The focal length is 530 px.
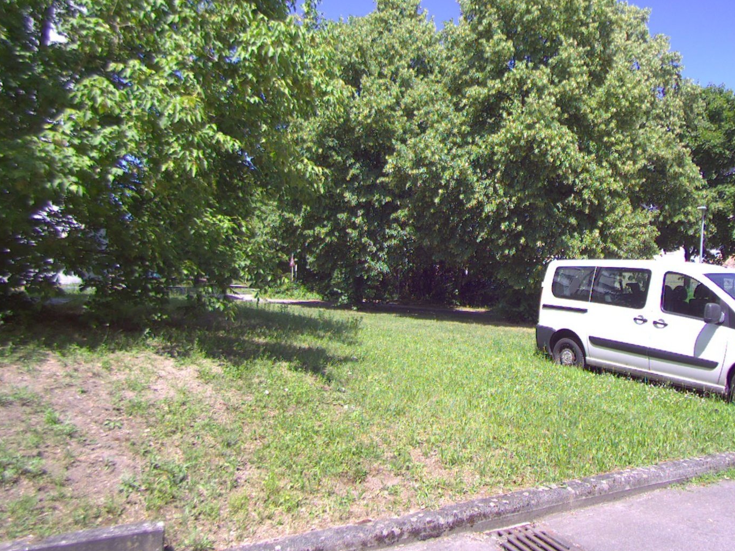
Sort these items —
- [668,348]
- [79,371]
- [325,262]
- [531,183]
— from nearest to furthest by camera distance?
[79,371], [668,348], [531,183], [325,262]

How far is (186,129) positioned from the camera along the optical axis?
14.3 ft

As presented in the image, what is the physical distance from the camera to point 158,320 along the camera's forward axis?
21.7 ft

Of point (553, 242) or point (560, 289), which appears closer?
point (560, 289)

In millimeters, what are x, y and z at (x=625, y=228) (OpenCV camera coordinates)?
(7548, -1335, 14840)

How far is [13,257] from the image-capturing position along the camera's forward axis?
16.5 ft

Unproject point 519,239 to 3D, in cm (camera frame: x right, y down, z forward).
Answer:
(454, -103, 1542)

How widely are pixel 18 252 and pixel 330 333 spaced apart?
3963mm

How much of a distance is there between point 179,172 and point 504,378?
429cm

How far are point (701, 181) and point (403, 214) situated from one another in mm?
13956

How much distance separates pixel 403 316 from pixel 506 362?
10323 mm

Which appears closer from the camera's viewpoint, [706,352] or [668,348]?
[706,352]

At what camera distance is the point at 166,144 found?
4.21 metres

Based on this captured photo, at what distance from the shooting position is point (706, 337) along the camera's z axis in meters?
6.43

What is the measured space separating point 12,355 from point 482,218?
1389 cm

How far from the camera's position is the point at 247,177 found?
309 inches

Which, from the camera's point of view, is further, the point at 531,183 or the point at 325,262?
the point at 325,262

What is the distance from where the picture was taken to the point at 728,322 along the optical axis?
6105 millimetres

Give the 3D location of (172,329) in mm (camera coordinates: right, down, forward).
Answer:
(-2104, 568, 5973)

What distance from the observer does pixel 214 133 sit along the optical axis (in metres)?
4.44

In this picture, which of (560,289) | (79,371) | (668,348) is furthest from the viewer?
(560,289)

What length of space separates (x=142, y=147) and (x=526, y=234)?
1267 centimetres

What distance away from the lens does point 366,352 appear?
6.55 meters
